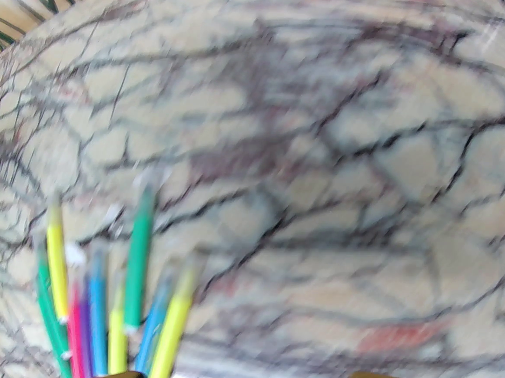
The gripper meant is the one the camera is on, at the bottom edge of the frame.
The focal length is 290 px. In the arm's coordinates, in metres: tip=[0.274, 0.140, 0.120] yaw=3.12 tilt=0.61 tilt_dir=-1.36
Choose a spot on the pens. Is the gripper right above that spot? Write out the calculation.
Pens: pixel (98, 314)
Going straight down, the gripper lands at: (279, 308)
Offset right in the picture ~ -0.155 m
Offset up in the picture ~ -0.015 m
Picture right, in the arm's axes = (cos(yaw), sin(yaw)) = (cos(3.12), sin(3.12)) = (-1.000, 0.022)
Picture up, in the arm's axes = (-sin(yaw), cos(yaw)) = (-0.022, -1.000)
Move = offset right * picture right + offset up * picture up = -0.155 * (-1.000, 0.022) + (-0.015) * (-0.022, -1.000) = (0.155, 0.012) m
Target = tip + move = (0.274, 0.140) + (0.155, 0.012) = (0.429, 0.152) m
Length of the move = sqrt(0.155**2 + 0.012**2) = 0.155 m
Lined up (within 0.02 m)? 0.155 >= 0.02, so no
